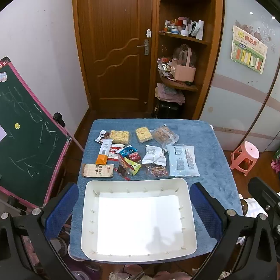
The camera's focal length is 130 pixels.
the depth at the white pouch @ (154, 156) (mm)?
About 493 millimetres.

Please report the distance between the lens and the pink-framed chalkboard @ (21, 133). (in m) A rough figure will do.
About 0.45 metres.

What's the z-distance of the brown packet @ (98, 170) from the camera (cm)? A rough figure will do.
About 48 centimetres.

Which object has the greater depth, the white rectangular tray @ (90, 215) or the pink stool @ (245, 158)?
The pink stool.

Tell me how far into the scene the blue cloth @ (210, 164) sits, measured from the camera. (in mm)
About 533 millimetres.

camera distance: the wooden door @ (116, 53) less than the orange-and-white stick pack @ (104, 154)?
No.

